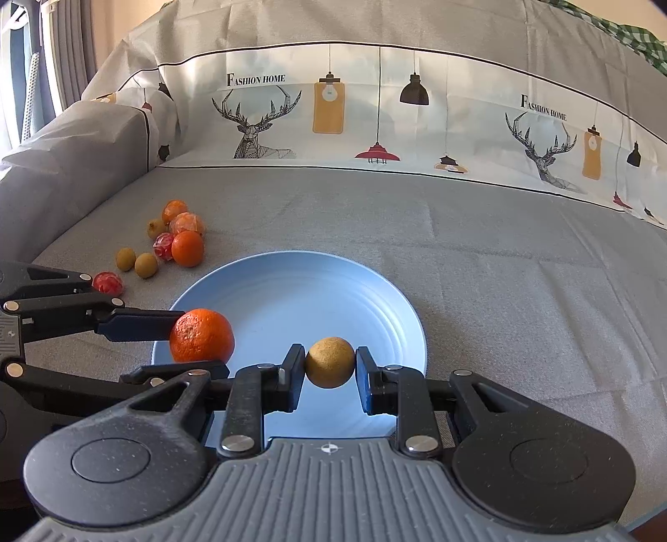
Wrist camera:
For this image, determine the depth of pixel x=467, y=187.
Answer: 45.3 cm
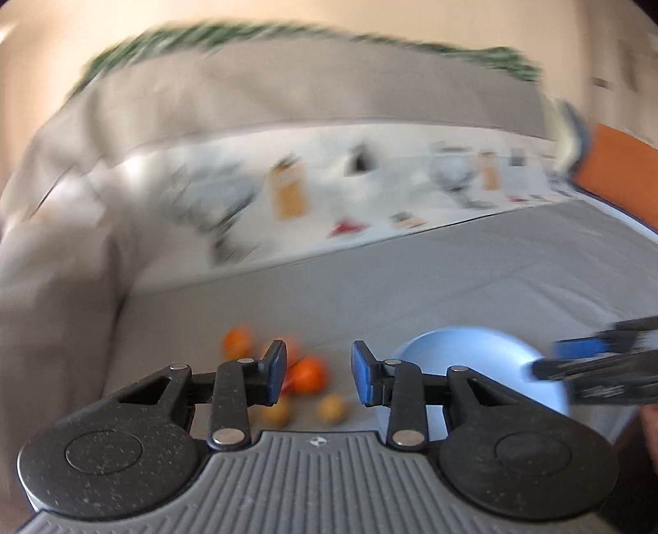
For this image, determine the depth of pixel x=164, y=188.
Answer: 51.2 cm
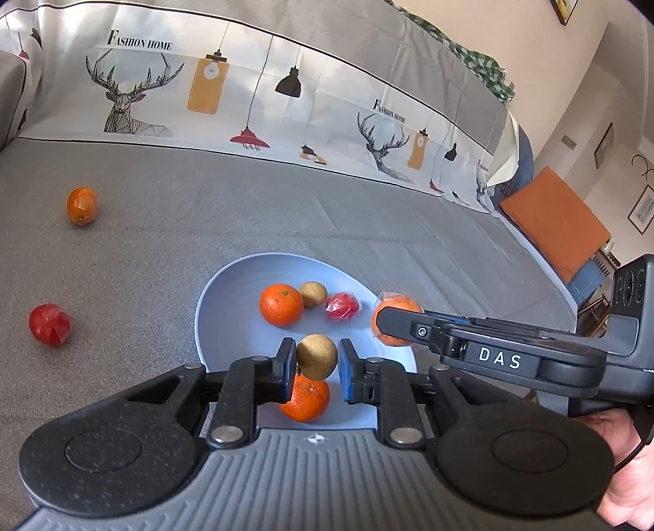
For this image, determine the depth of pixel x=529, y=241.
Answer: 115.4 cm
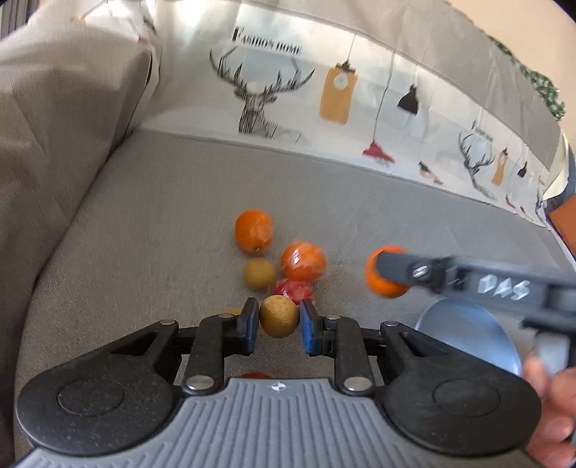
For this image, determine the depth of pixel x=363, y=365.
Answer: 6.7 cm
